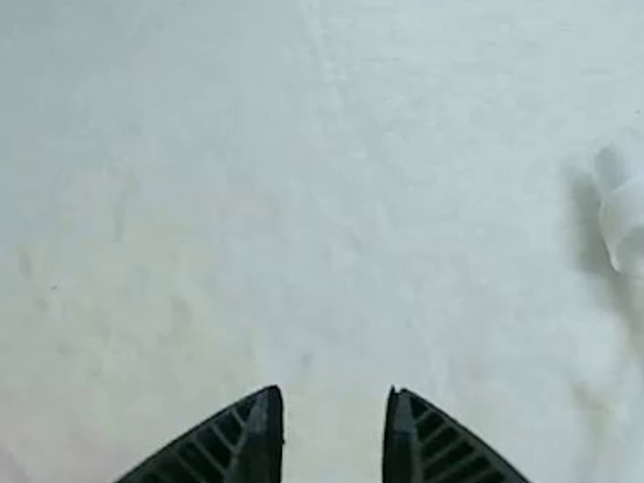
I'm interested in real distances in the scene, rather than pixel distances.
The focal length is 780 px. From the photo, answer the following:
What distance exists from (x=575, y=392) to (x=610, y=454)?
0.061 ft

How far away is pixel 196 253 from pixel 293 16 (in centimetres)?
11.7

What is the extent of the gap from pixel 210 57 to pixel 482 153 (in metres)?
0.109

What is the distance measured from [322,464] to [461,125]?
13.1 centimetres

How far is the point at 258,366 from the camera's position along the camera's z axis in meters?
0.217

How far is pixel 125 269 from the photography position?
240 millimetres

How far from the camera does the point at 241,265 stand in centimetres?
23.9

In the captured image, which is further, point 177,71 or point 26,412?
point 177,71

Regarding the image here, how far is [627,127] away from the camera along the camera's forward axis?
26.8 centimetres

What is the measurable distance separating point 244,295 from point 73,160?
0.084 meters

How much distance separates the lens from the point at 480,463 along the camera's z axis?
4.40 inches

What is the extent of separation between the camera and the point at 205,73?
293mm

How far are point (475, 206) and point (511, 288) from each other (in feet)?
0.106

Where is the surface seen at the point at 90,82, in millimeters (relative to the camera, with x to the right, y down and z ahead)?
(-85, -58, 293)

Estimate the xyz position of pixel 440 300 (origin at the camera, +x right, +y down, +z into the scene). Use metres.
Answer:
(0.035, 0.017, 0.228)

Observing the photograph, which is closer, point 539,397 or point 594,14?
point 539,397

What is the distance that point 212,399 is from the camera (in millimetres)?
211

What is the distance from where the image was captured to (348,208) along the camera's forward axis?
25.1 cm

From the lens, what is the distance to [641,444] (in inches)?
7.81

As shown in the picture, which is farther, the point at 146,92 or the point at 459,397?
the point at 146,92

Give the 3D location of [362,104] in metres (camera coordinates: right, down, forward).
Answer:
(0.014, -0.048, 0.280)
